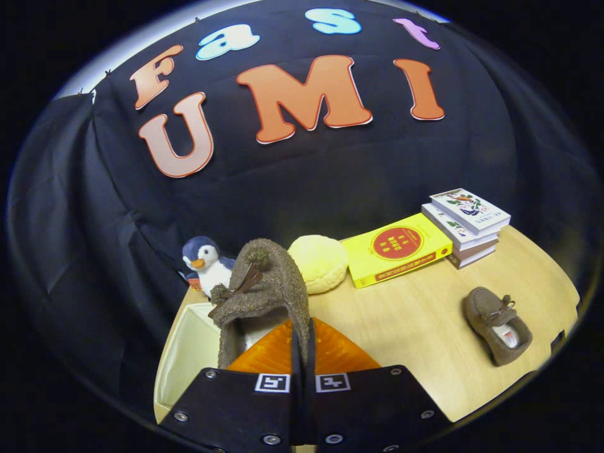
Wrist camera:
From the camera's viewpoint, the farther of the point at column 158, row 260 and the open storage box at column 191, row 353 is the point at column 158, row 260.
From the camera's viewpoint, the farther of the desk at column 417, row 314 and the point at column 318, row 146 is the point at column 318, row 146.
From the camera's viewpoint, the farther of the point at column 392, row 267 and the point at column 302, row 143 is the point at column 302, row 143.
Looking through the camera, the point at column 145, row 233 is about 0.718 m away.
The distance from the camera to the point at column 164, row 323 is 0.715 m.
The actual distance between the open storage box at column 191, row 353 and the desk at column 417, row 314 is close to 0.442 m.
